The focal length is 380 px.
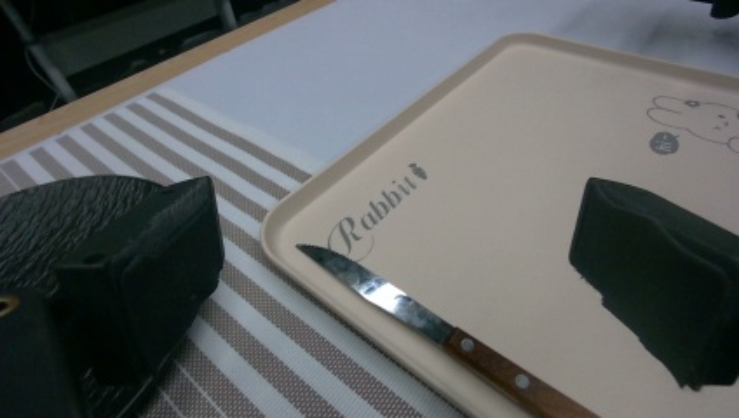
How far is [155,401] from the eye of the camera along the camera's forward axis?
7.05 inches

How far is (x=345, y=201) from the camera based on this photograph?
0.261m

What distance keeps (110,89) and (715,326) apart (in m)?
0.511

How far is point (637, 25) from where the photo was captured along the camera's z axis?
0.441 meters

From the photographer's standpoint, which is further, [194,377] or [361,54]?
[361,54]

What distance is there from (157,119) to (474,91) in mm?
301

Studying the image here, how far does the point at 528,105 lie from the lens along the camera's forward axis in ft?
1.093

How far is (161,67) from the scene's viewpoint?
449mm

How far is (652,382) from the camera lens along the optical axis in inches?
6.64

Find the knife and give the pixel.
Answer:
(436, 323)

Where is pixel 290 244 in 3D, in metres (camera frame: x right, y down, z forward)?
(-0.049, 0.023, 0.237)

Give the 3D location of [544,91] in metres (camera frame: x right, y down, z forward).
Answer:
(0.164, -0.109, 0.349)

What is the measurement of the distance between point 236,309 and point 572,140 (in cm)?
27.3

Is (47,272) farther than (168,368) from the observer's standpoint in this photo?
Yes

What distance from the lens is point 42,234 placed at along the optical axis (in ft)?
0.790

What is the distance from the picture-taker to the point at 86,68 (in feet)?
4.635

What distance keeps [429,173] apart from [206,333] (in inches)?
7.02

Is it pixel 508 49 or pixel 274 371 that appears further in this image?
pixel 508 49
